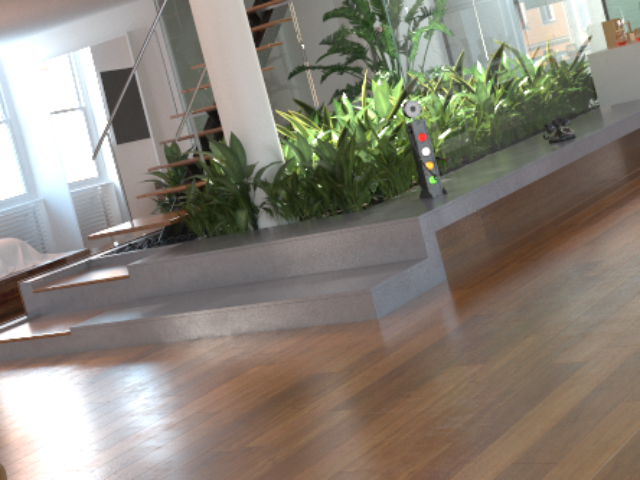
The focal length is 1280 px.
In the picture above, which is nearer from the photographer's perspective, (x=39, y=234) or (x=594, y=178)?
(x=594, y=178)

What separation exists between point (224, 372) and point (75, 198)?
25.0 feet

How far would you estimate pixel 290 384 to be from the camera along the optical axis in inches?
209

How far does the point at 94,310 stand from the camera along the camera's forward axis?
26.1 ft

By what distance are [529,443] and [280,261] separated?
346 cm

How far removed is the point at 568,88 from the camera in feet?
33.2

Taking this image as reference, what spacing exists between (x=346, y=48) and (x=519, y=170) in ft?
11.6

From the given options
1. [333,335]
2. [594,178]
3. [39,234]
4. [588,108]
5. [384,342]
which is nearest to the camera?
[384,342]

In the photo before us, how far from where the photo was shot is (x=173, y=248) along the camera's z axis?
809cm

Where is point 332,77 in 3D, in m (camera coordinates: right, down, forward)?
(0.11, -1.52, 11.88)

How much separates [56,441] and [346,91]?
6090mm

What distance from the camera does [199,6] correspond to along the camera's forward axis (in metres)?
7.83

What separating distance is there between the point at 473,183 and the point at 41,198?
23.7ft

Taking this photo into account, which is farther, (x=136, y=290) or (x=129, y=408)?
(x=136, y=290)

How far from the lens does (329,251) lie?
698 centimetres

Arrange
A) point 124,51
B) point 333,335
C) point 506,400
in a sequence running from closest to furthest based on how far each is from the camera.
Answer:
point 506,400 < point 333,335 < point 124,51

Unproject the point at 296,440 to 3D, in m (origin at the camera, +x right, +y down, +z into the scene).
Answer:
(-0.09, 0.69, 4.48)

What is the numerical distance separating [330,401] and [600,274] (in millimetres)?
1693

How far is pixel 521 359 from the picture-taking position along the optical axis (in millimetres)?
4816

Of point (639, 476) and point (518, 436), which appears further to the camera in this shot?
point (518, 436)

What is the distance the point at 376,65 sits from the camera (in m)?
11.0

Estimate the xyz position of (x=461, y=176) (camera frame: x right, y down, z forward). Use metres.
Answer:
(0.87, -0.40, 8.00)

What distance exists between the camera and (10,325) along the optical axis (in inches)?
321
